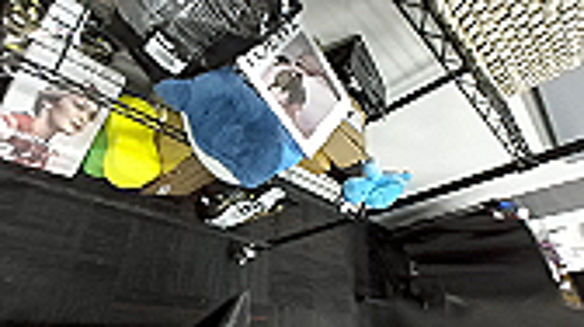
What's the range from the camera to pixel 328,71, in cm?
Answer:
About 67.3 centimeters.
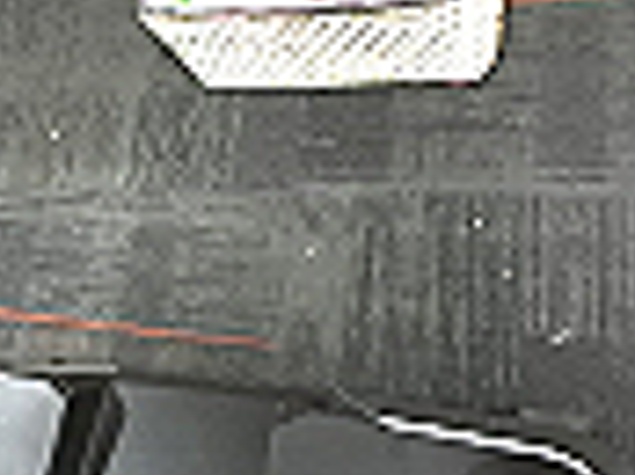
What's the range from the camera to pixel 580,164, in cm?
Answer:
About 73.0 centimeters.
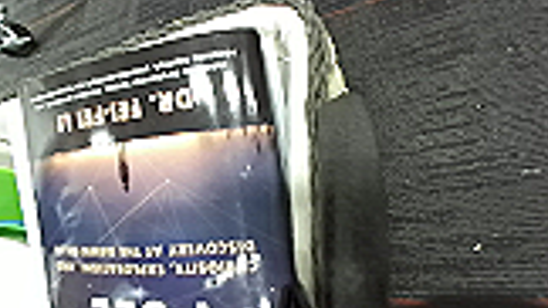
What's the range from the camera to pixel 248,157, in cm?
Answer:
About 13.4 centimeters.
